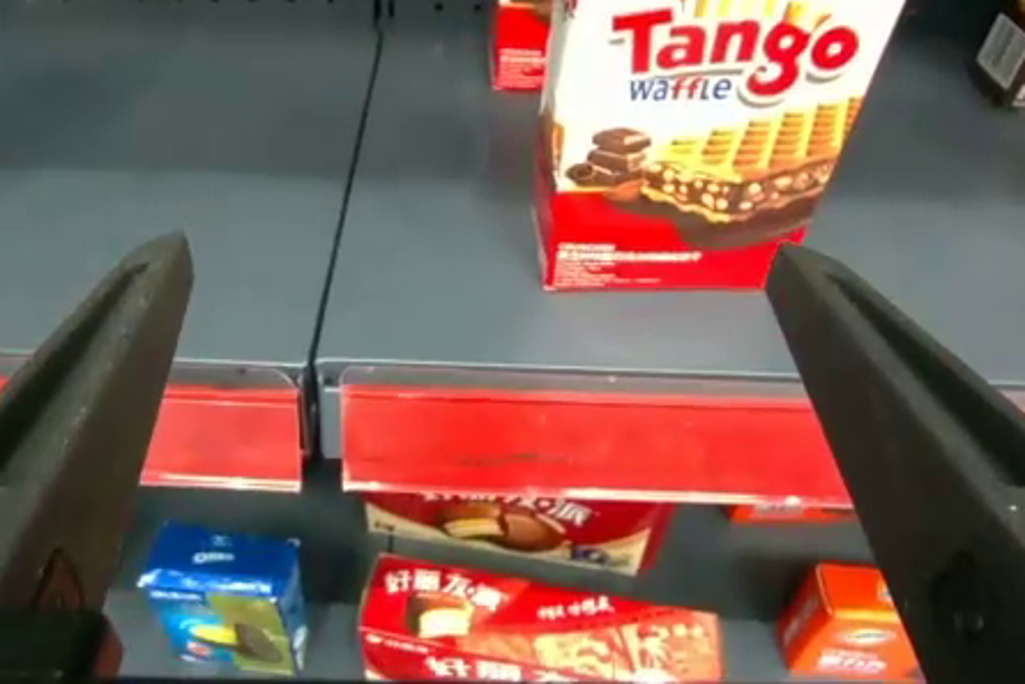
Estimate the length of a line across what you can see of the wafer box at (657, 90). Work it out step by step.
Real size ≈ 10.3 cm
Edge pixels: (545, 89), (867, 92)
Size in the image = √((867 - 545)² + (92 - 89)²) = 322 px
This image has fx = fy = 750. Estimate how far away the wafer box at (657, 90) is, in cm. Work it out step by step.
Depth = focal length × real size / size in the image = 750 × 10.3 / 322 = 24.0 cm
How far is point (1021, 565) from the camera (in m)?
0.069
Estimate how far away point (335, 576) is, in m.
0.595
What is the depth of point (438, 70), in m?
0.424
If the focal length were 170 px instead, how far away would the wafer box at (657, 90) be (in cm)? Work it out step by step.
Depth = focal length × real size / size in the image = 170 × 10.3 / 322 = 5.4 cm
